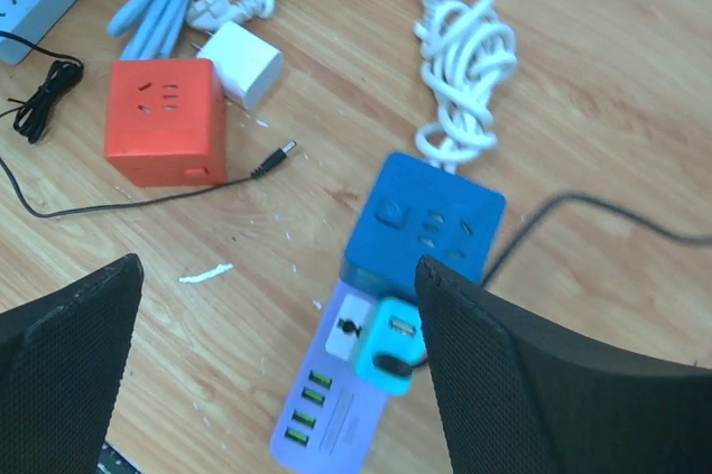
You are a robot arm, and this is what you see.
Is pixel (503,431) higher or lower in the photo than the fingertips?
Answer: Pixel (503,431) is lower in the photo.
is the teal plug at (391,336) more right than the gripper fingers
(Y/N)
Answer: Y.
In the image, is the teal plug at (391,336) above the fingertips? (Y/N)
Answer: N.
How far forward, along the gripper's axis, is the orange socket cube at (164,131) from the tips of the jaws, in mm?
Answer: Ignoring sideways offset, the orange socket cube at (164,131) is ahead of the fingertips along the gripper's pointing direction by 118 mm.
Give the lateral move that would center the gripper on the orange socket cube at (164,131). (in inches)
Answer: Compared with the fingertips, the orange socket cube at (164,131) sits off to the side by 2.6 in to the left.
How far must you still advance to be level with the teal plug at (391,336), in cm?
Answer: Projected onto the approach axis, the distance from the fingertips to the teal plug at (391,336) comes to 1.4 cm.
